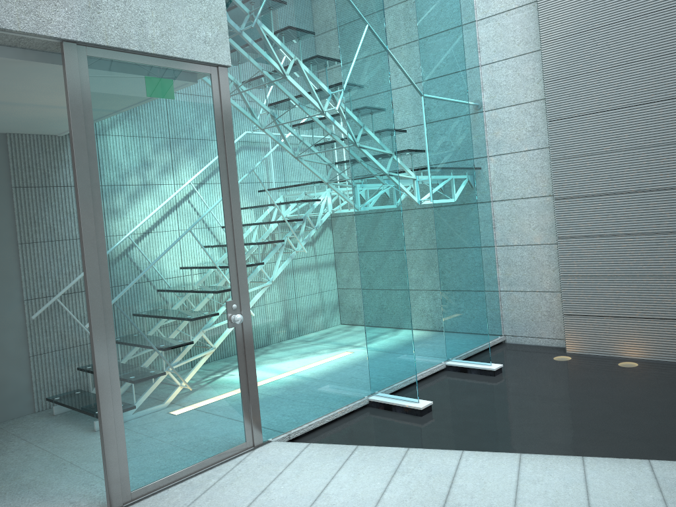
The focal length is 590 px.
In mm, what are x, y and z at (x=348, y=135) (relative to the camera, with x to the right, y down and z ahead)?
(71, -638, 3828)

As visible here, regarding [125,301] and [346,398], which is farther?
[346,398]

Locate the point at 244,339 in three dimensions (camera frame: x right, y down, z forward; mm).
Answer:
(-498, 568, 3121)

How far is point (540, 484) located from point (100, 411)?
1.89 m

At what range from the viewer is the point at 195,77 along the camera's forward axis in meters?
2.99

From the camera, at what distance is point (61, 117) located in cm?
381

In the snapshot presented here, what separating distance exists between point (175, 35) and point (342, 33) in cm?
127

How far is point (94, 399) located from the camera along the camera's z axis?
13.1 ft

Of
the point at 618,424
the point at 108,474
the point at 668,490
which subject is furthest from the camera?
the point at 618,424

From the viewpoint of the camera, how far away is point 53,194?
4355 millimetres

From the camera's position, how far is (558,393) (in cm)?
375

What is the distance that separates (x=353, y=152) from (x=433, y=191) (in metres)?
0.98

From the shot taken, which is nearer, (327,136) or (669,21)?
(327,136)

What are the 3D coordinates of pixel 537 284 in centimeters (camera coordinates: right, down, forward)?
(171, 44, 502)

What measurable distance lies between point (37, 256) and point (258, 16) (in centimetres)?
241

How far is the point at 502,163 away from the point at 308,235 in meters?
2.38

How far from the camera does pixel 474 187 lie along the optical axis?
4.29 metres

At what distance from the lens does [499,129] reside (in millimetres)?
5140

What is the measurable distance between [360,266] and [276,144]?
3.29 ft

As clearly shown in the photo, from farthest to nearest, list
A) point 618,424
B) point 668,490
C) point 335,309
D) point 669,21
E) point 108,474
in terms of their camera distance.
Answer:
point 669,21, point 335,309, point 618,424, point 108,474, point 668,490

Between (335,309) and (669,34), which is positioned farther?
(669,34)

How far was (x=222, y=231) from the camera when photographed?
10.1ft

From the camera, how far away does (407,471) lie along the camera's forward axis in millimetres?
2683
